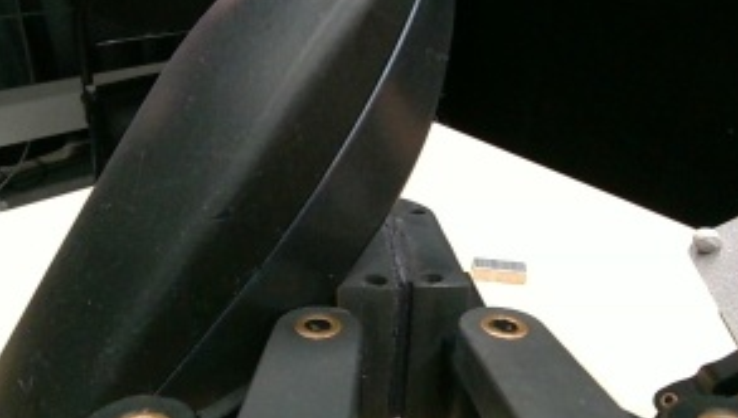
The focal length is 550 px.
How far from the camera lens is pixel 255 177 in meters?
0.077

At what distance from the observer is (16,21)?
1.620 metres

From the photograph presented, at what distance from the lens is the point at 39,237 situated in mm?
397

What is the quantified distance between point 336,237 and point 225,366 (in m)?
0.026

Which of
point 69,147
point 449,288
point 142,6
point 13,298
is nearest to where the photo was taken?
point 449,288

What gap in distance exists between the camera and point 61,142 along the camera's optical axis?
75.86 inches

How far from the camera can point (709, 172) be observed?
3.007ft

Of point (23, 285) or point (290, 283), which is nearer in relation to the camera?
point (290, 283)

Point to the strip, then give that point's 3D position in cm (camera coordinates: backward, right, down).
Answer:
[499,273], at (-36.6, 8.6, 4.3)

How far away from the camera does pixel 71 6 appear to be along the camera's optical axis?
1.702 metres

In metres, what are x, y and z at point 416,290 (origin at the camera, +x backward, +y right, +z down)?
(-0.083, 0.007, 0.013)

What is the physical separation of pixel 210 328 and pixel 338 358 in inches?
0.85

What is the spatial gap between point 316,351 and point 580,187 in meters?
0.457

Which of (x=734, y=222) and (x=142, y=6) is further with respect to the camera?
(x=142, y=6)

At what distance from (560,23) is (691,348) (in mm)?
907

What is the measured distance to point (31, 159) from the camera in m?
1.785

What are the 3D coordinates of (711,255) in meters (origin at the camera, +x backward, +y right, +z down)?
(-0.127, 0.078, 0.011)

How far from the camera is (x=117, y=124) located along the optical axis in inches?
44.58
